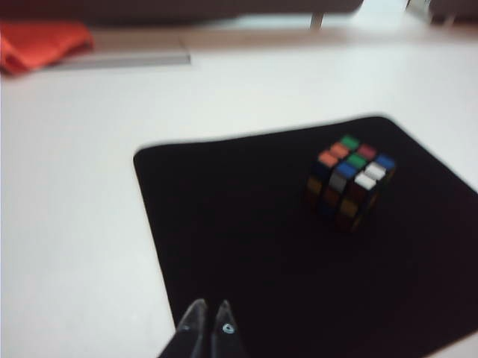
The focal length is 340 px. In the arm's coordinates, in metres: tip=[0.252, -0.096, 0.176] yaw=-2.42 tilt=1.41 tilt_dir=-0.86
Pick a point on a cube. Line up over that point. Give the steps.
Cube: pixel (351, 174)
Spot straight below the gripper: below the image
Gap right in the image ≈ 0.107 m
Gap up in the image ≈ 0.187 m
Image right, in the arm's axes = (cos(yaw), sin(yaw)) = (cos(-2.42), sin(-2.42)) = (-0.751, -0.661)
Image up, in the arm's axes = (-sin(yaw), cos(yaw)) = (0.661, -0.751)
Move = gap right * image right + gap up * image up = 0.107 * (-0.751, -0.661) + 0.187 * (0.661, -0.751) = (0.043, -0.211) m
Goal = tip + move = (0.252, -0.096) + (0.043, -0.211) = (0.295, -0.307) m
Distance to move = sqrt(0.043^2 + (-0.211)^2) = 0.215 m
Lined up before the move (within 0.02 m)? 0.215 >= 0.02, so no
